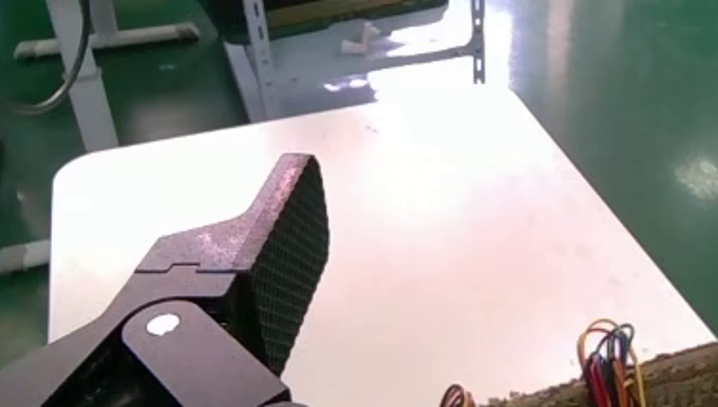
Compute the depth of the spot at pixel <84, 247> in camera coordinates.
Answer: 97.3 centimetres
What depth does the camera see the spot at pixel <27, 379> at?
Answer: 10.3 centimetres
Is the spot at pixel <83, 180> at less than 200 centimetres from the camera?
Answer: yes
Which is closer to where the photo was taken from, the spot at pixel <86, 369> or the spot at pixel <14, 199>?
Answer: the spot at pixel <86, 369>
I need to know which is nearer the camera, the spot at pixel <633, 128> or the spot at pixel <260, 400>.
Answer: the spot at pixel <260, 400>
